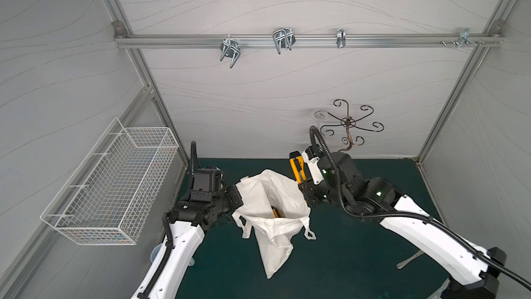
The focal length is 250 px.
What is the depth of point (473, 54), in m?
0.874
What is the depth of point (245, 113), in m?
1.087
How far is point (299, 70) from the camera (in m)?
0.935
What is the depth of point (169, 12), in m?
0.783
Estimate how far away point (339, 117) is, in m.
0.942
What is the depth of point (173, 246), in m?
0.472
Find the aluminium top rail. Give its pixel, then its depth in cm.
(120, 41), 79.0 cm
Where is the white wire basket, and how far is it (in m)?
(109, 199), 0.696 m
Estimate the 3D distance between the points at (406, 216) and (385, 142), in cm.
82.8
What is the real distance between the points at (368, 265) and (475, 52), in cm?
84.1
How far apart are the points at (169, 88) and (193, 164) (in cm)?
57.1
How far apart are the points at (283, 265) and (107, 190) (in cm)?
57.6
